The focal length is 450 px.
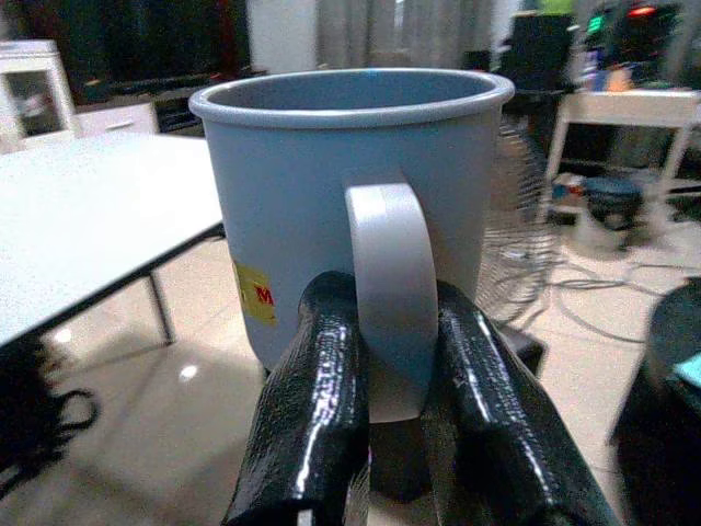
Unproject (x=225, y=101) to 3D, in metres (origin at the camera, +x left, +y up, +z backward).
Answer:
(0.035, 0.043, -0.125)

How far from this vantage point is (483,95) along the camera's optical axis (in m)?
0.095

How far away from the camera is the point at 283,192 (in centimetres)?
9.4

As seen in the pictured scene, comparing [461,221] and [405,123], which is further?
[461,221]

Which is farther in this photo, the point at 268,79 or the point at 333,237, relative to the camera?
the point at 268,79

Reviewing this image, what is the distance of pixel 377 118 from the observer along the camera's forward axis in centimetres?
8.0

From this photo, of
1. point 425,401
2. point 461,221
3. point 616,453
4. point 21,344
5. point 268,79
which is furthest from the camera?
point 616,453

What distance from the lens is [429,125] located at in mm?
85

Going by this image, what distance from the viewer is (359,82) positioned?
14.4 cm

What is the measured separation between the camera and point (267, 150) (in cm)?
9.0

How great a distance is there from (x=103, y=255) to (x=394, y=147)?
0.488 meters

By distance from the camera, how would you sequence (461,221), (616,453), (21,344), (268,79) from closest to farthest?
(461,221)
(268,79)
(21,344)
(616,453)

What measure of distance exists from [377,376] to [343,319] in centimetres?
1.1

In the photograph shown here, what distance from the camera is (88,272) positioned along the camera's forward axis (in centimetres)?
45.1

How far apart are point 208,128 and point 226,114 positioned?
1.4 cm

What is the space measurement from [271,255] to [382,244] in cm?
4.4

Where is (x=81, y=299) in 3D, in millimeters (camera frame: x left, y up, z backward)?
(248, -41, -410)

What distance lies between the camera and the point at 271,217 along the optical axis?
3.93 inches

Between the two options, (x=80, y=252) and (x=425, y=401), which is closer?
(x=425, y=401)

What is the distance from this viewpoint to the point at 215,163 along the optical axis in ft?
0.364

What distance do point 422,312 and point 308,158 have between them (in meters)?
0.038

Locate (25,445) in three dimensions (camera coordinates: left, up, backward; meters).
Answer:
(0.652, -0.383, -0.893)

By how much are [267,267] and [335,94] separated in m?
0.070
